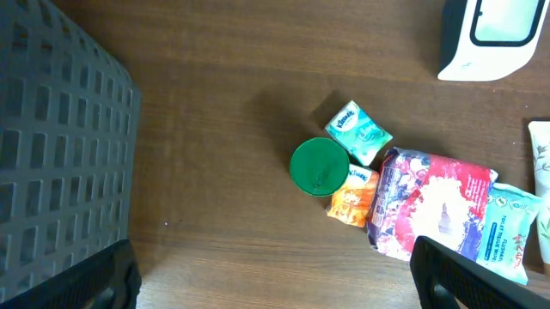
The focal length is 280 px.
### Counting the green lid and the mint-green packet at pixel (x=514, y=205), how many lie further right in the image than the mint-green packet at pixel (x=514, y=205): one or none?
None

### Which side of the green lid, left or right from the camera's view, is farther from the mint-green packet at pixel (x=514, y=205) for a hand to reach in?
Left

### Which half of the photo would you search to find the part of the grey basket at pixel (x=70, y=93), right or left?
Left

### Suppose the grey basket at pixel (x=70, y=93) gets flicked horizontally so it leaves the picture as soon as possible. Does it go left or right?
Left

